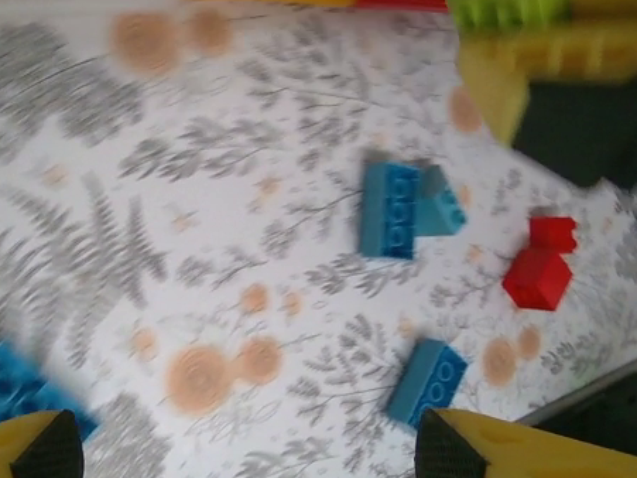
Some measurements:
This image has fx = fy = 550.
(1) how wide would u say the blue studded plastic brick at (435, 368) is
Roughly is fine. Reply in plain English.
Solution: Probably around 4 centimeters.
(2) I need the length of the blue studded plastic brick at (435, 368). Roughly is fine. Reply in plain English.
Solution: around 6 centimeters
(3) How far from the camera would you say the red lego at (538, 276) is? Roughly is fine. Reply in plain English.
Solution: The depth is 42 centimeters.
